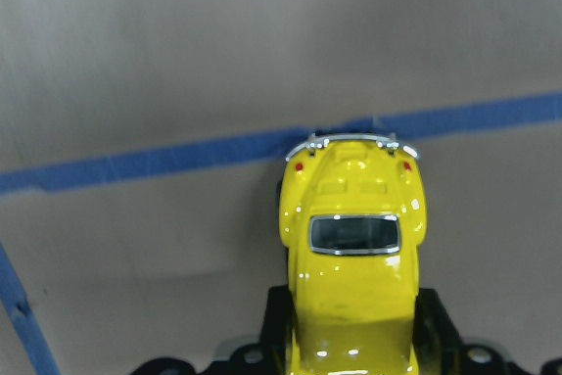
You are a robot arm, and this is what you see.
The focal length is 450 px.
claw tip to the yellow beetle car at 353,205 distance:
2 in.
